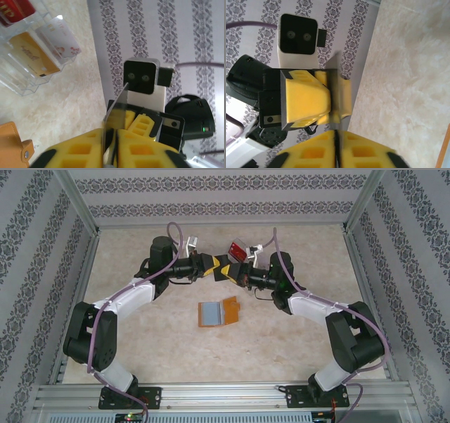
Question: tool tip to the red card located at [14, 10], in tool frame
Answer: 143 millimetres left / 83 millimetres up / 159 millimetres forward

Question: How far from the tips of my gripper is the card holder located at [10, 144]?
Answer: Approximately 211 millimetres

